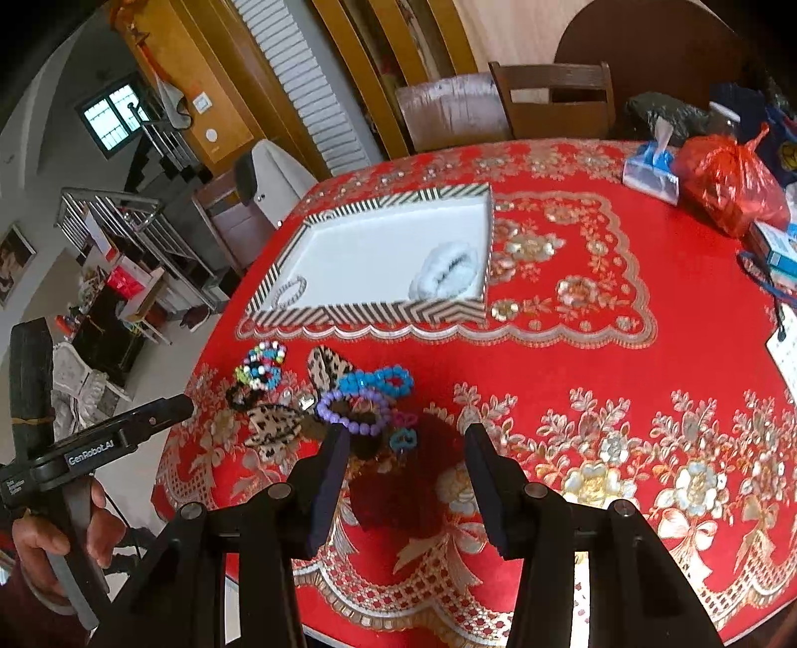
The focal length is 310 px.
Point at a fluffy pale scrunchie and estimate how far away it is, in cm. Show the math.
Pixel: (449, 268)
Opposite edges: (424, 262), (466, 288)
Size in the image = sqrt((466 - 424)^2 + (288 - 262)^2) = 49 px
Physical size ≈ 5.3 cm
Depth = focal length * physical size / size in the image = 310 * 5.3 / 49 = 33.5 cm
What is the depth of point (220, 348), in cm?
44.1
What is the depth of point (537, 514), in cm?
6.3
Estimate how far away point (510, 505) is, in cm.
6.8
